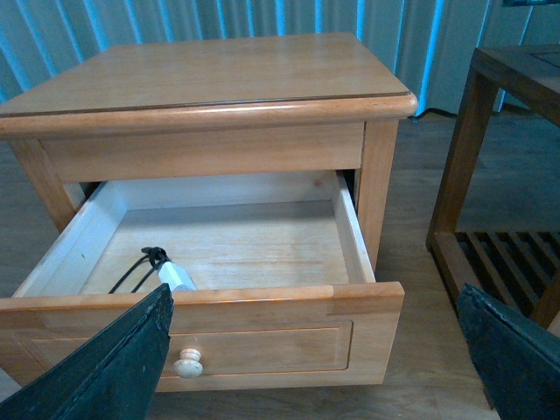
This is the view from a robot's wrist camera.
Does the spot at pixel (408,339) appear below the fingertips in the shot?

yes

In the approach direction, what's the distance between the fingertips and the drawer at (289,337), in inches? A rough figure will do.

5 inches

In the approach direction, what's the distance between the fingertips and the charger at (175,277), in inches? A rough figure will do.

9 inches

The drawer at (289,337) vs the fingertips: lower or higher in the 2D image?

lower

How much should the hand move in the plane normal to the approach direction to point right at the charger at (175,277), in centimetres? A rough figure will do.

13 centimetres left / 19 centimetres down

